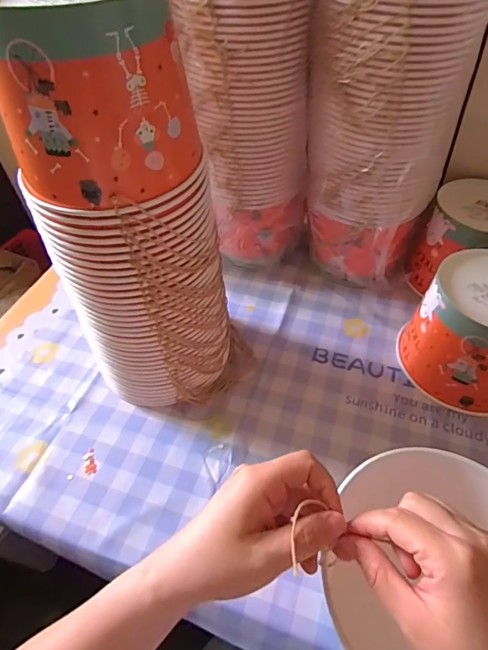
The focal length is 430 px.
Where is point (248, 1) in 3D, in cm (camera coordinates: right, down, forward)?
(0.4, -32.0, 38.9)

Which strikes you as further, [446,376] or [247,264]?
[247,264]

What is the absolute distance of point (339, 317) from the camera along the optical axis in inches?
24.58

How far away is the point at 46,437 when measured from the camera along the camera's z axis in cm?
52.7

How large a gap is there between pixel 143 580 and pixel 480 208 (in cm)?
57.5

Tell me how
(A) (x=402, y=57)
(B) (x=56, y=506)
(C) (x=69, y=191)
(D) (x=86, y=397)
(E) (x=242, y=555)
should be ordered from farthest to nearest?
(D) (x=86, y=397)
(B) (x=56, y=506)
(A) (x=402, y=57)
(C) (x=69, y=191)
(E) (x=242, y=555)

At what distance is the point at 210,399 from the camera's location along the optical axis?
542 millimetres

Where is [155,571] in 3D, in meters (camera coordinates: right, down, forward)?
(-0.051, 0.143, 0.276)

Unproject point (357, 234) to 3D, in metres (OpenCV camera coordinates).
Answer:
(0.152, -0.123, 0.555)

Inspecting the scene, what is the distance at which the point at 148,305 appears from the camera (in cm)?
40.8

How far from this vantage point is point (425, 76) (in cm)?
39.0

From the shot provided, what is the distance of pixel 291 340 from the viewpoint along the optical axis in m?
0.60

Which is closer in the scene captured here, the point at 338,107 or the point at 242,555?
the point at 242,555

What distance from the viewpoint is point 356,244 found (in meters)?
0.57

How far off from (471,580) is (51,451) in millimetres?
440

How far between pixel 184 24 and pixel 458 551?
50.1cm

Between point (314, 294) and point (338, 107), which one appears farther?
point (314, 294)

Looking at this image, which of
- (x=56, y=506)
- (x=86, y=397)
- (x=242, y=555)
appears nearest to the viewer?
(x=242, y=555)

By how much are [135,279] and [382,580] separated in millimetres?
280

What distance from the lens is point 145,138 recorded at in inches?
11.89

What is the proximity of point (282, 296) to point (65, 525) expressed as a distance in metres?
0.39

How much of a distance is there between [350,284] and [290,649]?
0.44m

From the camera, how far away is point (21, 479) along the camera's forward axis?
49.8cm
